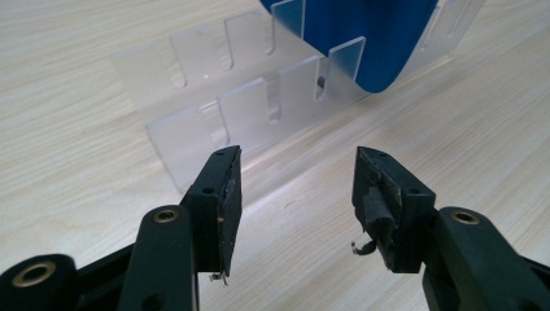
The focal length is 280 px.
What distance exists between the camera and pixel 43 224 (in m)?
0.17

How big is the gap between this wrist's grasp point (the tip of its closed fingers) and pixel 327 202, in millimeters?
84

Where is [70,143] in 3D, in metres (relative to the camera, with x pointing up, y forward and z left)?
(0.009, 0.212, 0.155)

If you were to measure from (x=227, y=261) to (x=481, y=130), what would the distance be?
241 millimetres

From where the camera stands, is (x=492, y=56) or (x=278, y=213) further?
(x=492, y=56)

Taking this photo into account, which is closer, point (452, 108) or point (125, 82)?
point (125, 82)

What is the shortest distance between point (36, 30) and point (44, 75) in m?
0.09

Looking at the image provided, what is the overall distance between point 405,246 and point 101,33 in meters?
0.35

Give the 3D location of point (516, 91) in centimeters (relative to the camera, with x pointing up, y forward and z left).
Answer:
(5.9, 25.6, -22.4)

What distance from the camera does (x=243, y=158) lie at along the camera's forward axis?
0.668 ft

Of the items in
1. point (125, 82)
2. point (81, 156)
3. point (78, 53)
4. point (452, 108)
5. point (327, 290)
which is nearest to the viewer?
point (327, 290)

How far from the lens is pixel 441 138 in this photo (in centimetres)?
22.3

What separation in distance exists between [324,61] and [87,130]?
0.19 metres

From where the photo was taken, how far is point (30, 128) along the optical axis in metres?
0.22

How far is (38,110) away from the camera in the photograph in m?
0.23

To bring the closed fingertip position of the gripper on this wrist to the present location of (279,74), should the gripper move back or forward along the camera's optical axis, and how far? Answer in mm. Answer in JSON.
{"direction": "forward", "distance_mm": 48}

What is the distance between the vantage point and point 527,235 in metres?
0.18

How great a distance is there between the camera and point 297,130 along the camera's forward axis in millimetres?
219

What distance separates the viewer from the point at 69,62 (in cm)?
26.7

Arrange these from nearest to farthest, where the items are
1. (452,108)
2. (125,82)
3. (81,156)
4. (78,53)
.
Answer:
(125,82)
(81,156)
(452,108)
(78,53)

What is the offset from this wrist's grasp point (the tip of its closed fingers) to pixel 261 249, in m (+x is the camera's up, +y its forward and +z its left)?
(-0.050, 0.057, 0.018)

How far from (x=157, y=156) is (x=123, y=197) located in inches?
1.46

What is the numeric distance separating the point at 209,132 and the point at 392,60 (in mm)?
125

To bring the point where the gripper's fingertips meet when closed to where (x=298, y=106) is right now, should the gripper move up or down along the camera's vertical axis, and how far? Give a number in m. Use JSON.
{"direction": "up", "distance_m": 0.040}

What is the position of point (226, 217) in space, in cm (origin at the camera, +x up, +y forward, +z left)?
(-1.8, 8.0, 1.3)

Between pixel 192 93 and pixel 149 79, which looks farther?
pixel 192 93

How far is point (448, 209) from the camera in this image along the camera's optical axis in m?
0.07
